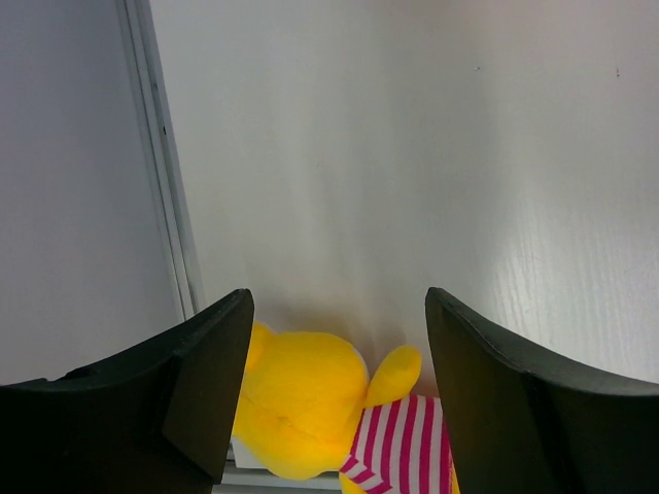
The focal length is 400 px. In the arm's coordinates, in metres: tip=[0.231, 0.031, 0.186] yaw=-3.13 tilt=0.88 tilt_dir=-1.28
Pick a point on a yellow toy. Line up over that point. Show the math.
Yellow toy: at (310, 401)
Spot straight below the gripper: (413, 264)
Gap right in the picture ~ -0.055 m
Gap up in the picture ~ -0.085 m
Picture right, in the arm's axes = (cos(yaw), sin(yaw)) = (cos(-3.13), sin(-3.13)) = (-1.000, -0.012)
Picture up, in the arm's axes = (-sin(yaw), cos(yaw)) = (0.012, -1.000)
Move = gap right * picture right + gap up * picture up = -0.055 * (-1.000, -0.012) + (-0.085) * (0.012, -1.000) = (0.054, 0.086) m
Target = tip + move = (0.231, 0.031) + (0.054, 0.086) = (0.285, 0.117) m
Distance to move = sqrt(0.054**2 + 0.086**2) = 0.102 m
Lined up before the move (within 0.02 m)? 0.102 >= 0.02, so no
